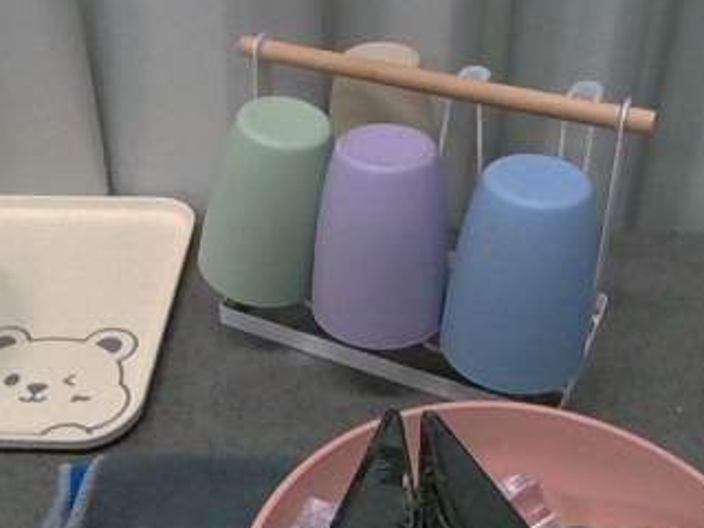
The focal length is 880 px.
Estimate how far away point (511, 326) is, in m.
0.435
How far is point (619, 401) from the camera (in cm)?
52.6
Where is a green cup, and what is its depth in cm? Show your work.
Location: (262, 205)
Endpoints: (249, 303), (280, 96)
Size in the image = sqrt((280 - 249)**2 + (303 - 96)**2) = 209 px
Actual size ~ 12.2 cm
Depth = focal length * actual size / size in the image = 880 * 12.2 / 209 = 51.4 cm
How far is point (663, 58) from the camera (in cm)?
66.1
